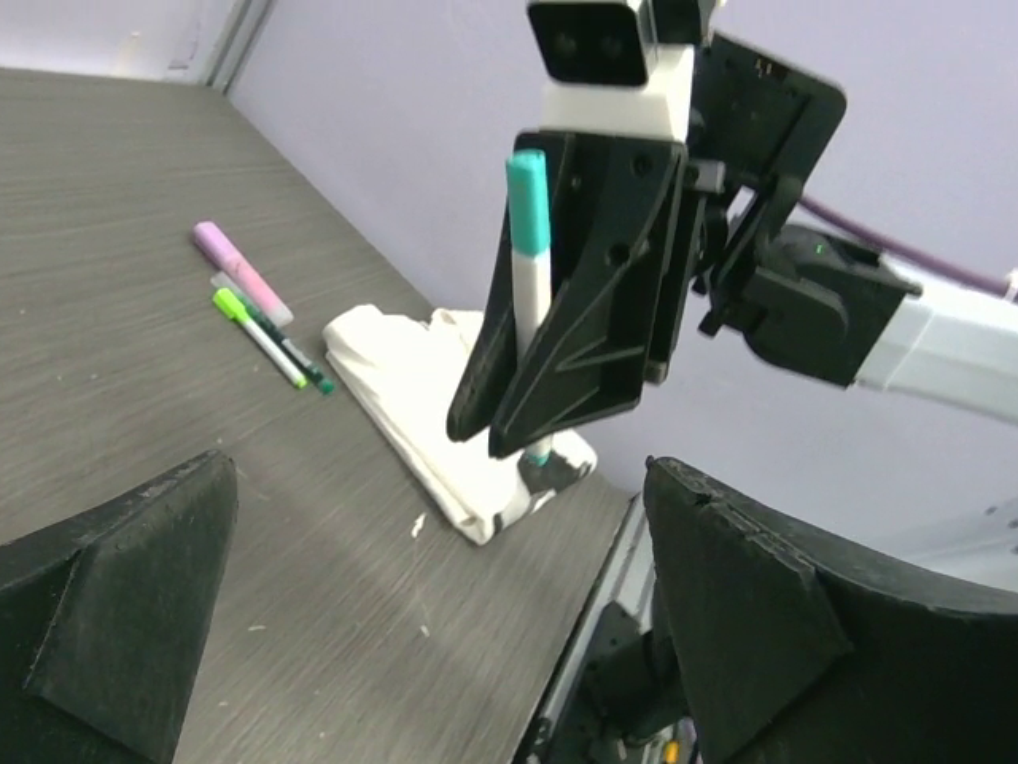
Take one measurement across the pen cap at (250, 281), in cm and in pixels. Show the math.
True size ~ 11.9 cm
Endpoints: (196, 225), (290, 322)
Size in the image = sqrt((290 - 196)**2 + (322 - 225)**2) = 135 px
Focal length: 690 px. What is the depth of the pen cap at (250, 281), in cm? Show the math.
Distance = focal length * true size / size in the image = 690 * 11.9 / 135 = 60.8 cm
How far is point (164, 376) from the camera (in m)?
0.486
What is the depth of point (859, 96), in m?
0.590
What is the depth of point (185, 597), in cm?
12.0
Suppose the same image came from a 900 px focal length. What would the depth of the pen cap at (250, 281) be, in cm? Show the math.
Distance = focal length * true size / size in the image = 900 * 11.9 / 135 = 79.3 cm
